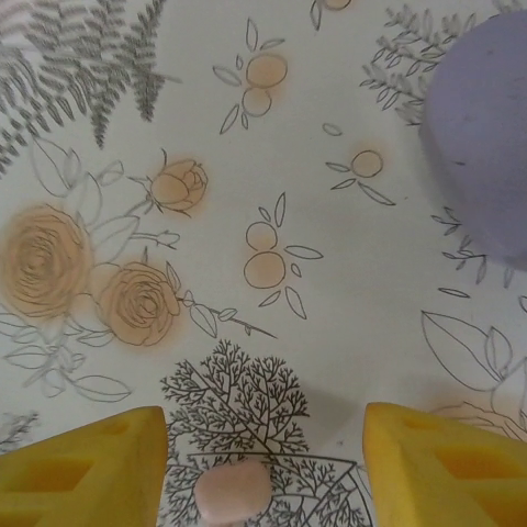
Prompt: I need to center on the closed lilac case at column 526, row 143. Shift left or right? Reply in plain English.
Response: Going by the photo, right.

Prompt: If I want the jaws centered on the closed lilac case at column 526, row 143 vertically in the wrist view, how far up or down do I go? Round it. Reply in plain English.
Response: A correction of 2 in up.

